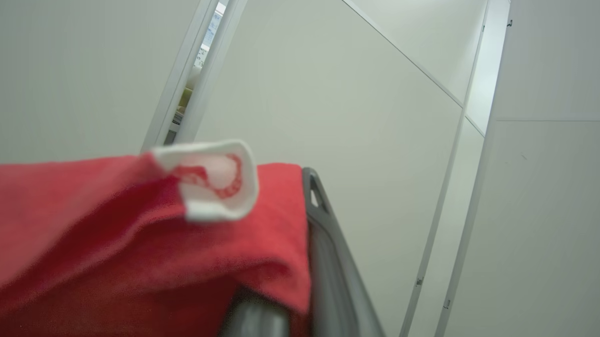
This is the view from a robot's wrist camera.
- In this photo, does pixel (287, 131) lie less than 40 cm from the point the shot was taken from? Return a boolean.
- False
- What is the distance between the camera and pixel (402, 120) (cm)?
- 90.0 cm
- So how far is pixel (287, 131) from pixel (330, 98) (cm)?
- 16.5 cm
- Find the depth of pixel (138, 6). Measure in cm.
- 41.3 cm
